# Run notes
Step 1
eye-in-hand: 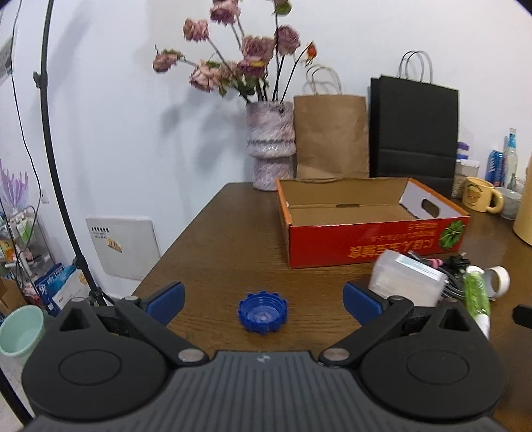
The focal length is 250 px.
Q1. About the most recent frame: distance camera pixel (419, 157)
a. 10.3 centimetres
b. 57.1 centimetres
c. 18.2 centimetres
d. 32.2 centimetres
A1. b.

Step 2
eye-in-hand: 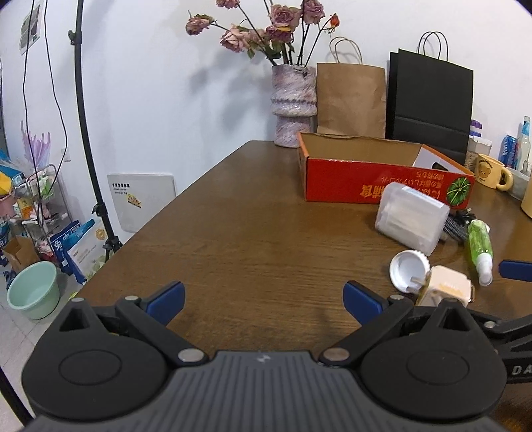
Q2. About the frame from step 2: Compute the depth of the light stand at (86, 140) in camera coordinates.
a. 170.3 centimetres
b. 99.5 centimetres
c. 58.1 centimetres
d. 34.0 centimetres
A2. c.

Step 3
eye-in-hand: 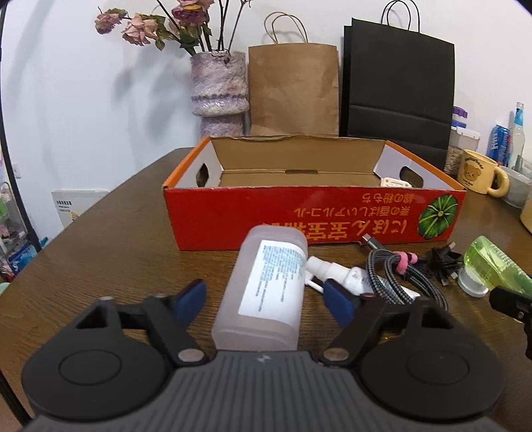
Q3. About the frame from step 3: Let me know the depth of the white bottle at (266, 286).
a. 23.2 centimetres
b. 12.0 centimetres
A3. b.

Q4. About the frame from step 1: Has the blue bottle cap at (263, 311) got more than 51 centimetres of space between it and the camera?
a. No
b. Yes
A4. a.

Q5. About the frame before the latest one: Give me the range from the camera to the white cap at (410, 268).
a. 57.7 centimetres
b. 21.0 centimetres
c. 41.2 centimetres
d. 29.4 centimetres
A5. b.

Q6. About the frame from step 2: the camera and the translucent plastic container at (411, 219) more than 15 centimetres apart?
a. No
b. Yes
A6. b.

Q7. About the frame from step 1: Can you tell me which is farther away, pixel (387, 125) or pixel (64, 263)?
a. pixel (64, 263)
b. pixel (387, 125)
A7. a.

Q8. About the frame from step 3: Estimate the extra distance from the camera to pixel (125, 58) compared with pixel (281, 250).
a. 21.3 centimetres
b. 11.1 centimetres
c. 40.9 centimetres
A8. c.

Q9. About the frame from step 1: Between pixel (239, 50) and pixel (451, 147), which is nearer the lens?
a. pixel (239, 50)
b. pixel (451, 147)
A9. b.

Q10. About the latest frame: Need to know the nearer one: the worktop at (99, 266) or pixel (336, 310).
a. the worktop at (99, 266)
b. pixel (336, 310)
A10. b.

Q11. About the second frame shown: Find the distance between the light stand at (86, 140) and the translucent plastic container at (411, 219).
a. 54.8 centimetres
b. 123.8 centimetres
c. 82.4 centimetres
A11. c.

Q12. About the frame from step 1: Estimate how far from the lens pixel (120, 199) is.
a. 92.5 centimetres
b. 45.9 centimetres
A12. a.

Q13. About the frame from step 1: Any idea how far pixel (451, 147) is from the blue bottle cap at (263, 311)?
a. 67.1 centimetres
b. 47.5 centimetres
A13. a.

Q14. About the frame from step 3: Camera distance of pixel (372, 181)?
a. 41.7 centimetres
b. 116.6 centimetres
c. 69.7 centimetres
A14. a.

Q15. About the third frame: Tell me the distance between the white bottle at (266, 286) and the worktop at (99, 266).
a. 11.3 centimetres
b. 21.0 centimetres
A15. b.

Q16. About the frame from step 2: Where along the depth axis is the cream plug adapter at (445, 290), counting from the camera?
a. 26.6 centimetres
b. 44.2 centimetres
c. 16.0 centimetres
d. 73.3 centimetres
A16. c.

